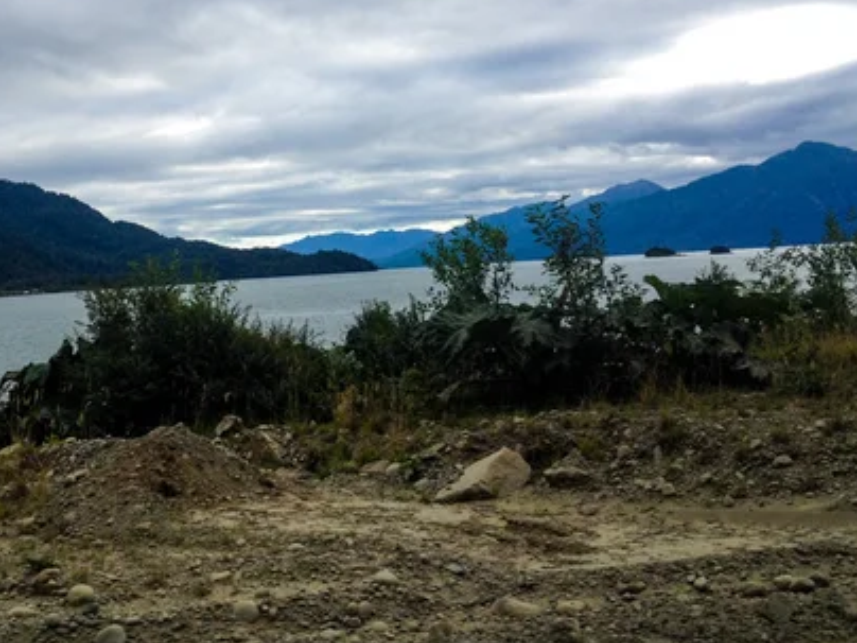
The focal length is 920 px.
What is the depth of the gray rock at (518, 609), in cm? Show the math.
Opposite edges: (494, 603), (542, 613)
Real span ≈ 21.7 cm
Span in the image = sqrt((542 - 494)^2 + (613 - 603)^2) = 49 px
Depth = focal length * real span / span in the image = 920 * 21.7 / 49 = 407.4 cm
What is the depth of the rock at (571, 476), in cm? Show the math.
Opposite edges: (542, 476), (594, 477)
Real span ≈ 37.8 cm
Span in the image = sqrt((594 - 542)^2 + (477 - 476)^2) = 52 px
Depth = focal length * real span / span in the image = 920 * 37.8 / 52 = 668.8 cm
